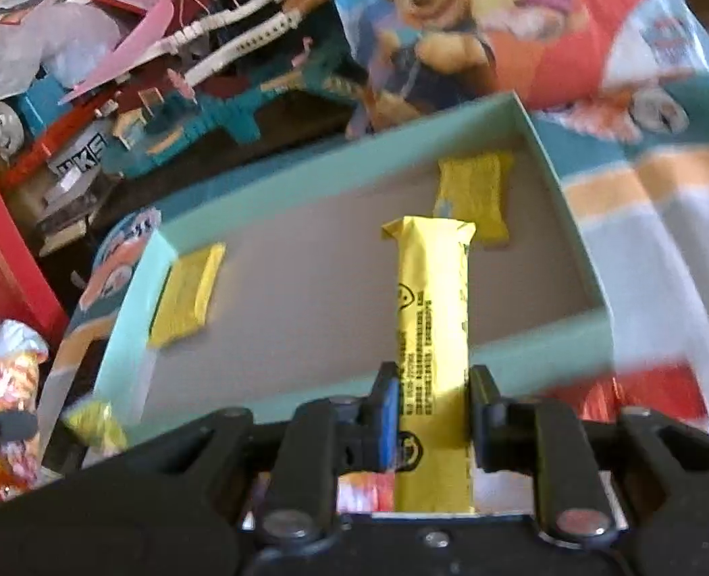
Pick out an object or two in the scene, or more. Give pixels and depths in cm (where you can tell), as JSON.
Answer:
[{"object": "small packet", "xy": [476, 194], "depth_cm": 36.3}, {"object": "red wrapper", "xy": [623, 396]}, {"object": "long yellow snack bar", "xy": [431, 321], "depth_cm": 12.7}, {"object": "teal box", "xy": [576, 246]}, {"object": "flat packet", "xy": [190, 291], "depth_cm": 45.0}]

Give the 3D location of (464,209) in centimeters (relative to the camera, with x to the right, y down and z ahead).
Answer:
(8.0, -5.7, 35.8)

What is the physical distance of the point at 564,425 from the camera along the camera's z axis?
7.9 cm

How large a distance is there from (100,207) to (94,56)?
252 millimetres

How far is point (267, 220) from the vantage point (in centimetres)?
47.5

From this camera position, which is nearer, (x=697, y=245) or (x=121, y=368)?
(x=697, y=245)

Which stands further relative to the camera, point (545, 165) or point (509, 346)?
point (545, 165)

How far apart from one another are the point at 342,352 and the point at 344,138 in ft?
0.931

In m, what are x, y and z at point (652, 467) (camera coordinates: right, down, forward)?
(0.043, 0.028, 0.062)

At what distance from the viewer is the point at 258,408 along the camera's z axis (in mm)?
283

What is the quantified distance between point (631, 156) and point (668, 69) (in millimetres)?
97

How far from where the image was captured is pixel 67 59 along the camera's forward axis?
0.654 meters

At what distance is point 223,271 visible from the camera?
0.479 metres

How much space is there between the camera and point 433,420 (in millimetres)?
118

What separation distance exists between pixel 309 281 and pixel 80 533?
364mm

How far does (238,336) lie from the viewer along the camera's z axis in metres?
0.413

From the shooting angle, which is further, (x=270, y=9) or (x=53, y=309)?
(x=53, y=309)

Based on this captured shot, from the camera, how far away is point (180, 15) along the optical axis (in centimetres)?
65.7
